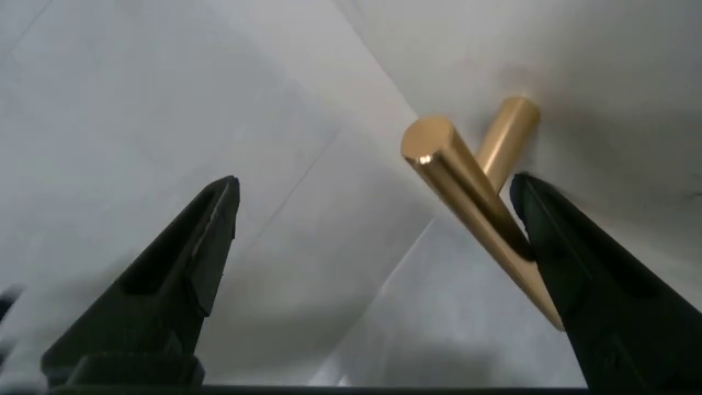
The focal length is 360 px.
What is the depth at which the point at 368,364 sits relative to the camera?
34.63 inches

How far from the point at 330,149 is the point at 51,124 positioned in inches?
14.80

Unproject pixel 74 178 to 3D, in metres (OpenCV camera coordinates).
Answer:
(-0.351, -0.025, 0.454)

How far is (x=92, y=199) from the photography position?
0.47 metres

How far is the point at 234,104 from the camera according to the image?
511mm

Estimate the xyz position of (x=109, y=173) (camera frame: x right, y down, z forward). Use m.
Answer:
(-0.318, -0.032, 0.471)

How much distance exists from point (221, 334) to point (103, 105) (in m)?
0.45

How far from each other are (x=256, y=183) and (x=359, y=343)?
20.69 inches

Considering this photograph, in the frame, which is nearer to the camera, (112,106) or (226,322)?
(112,106)

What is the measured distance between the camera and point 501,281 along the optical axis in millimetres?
748

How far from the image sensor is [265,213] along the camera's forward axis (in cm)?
61.3

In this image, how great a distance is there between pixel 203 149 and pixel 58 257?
240 mm

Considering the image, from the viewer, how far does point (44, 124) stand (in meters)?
0.42

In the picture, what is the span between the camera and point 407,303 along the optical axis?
0.87m

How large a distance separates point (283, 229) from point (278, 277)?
0.10 m

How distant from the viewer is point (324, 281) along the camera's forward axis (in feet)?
2.48

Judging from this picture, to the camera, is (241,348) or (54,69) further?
(241,348)

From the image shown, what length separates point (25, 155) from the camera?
42.1 centimetres

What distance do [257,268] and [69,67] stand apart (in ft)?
1.31

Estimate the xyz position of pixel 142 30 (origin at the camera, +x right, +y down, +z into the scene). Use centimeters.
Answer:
(-24.6, -19.8, 42.2)

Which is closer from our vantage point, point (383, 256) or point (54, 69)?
point (54, 69)
